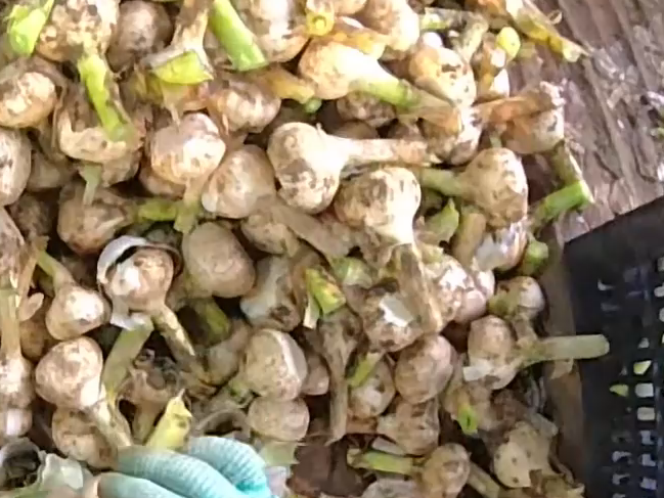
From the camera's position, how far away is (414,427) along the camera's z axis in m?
0.506

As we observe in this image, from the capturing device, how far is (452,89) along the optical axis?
1.432ft

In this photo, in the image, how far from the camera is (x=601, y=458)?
1.544ft

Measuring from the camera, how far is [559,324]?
1.736 feet

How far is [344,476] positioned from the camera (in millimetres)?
519

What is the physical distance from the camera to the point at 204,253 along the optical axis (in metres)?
0.447

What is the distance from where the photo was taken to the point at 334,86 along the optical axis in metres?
0.421

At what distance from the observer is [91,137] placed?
1.217 feet

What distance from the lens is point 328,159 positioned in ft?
1.342
